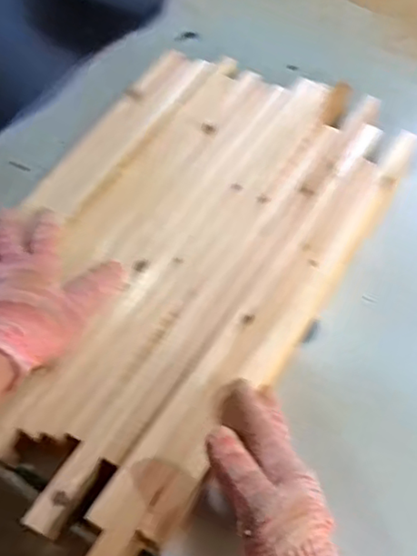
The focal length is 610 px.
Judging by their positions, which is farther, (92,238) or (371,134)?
(371,134)

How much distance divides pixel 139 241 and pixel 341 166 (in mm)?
225

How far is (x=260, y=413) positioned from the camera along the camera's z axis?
461mm

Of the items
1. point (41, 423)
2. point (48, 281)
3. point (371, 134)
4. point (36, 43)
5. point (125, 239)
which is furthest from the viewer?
point (36, 43)

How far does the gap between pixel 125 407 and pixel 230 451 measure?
117 millimetres

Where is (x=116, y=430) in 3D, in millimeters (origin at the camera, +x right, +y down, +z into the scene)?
(-74, 123, 482)

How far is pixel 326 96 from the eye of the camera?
710 mm

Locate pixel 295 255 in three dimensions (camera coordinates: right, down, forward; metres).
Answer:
(0.083, -0.020, 0.576)

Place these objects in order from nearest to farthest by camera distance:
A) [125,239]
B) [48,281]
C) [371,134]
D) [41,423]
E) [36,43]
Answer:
[41,423], [48,281], [125,239], [371,134], [36,43]

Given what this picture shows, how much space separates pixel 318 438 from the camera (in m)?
0.559

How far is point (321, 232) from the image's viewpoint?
0.591 m

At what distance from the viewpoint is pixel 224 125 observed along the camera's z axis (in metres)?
0.682

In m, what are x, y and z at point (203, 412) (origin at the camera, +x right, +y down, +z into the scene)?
(-0.004, 0.111, 0.488)

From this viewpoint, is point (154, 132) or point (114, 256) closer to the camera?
point (114, 256)

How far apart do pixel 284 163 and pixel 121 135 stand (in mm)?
180

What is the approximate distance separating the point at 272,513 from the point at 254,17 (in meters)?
0.711

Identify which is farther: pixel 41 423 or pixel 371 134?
pixel 371 134

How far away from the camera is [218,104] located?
0.703 meters

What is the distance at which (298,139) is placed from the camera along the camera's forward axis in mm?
668

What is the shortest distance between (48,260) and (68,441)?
16.7cm

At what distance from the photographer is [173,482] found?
45.8cm

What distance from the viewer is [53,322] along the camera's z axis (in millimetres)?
498

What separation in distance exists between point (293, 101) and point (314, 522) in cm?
47.9
